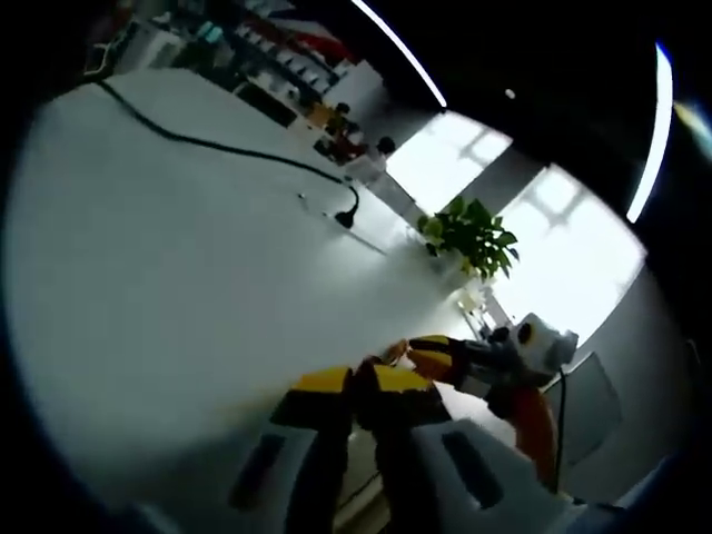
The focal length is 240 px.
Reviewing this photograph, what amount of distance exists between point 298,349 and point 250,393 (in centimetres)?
5.3

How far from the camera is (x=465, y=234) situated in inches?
34.38

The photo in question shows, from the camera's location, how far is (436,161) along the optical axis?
10.990 feet

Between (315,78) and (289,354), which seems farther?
(315,78)

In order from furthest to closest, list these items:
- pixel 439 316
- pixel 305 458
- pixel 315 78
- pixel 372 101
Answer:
pixel 372 101, pixel 315 78, pixel 439 316, pixel 305 458

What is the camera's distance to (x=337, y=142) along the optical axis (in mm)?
2780

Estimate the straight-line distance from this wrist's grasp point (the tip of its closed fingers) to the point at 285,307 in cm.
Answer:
7.4

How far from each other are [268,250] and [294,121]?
2.64 metres

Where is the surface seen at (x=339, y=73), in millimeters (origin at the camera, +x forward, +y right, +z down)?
(3567, -465, -3858)

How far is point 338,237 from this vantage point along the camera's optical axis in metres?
0.36

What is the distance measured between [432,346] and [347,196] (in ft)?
1.64

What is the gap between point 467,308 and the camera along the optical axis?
0.82 meters

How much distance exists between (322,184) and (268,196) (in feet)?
0.86

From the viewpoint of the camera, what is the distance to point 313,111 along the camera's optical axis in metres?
2.28

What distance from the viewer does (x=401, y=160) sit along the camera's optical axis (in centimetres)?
388.1

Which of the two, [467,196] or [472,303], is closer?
[472,303]

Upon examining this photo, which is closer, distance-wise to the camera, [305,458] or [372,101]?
[305,458]

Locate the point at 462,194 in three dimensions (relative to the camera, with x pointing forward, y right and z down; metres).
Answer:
(2.838, 1.343, -0.929)

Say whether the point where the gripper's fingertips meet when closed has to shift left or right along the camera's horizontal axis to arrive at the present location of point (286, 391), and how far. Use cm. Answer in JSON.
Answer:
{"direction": "left", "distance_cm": 4.3}

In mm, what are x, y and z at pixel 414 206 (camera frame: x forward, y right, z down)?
(2770, 640, -701)

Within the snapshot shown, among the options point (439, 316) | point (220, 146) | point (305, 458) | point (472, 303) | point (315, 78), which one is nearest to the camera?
point (305, 458)

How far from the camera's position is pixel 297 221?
0.29 metres

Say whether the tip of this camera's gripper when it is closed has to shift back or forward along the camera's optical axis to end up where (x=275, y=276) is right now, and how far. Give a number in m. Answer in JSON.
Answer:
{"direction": "forward", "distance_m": 0.061}

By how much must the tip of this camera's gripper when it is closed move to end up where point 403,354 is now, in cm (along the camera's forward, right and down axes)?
(11.0, 4.6, 4.8)

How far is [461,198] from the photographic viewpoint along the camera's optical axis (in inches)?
36.67

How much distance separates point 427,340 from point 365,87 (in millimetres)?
5381

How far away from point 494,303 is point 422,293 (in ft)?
7.06
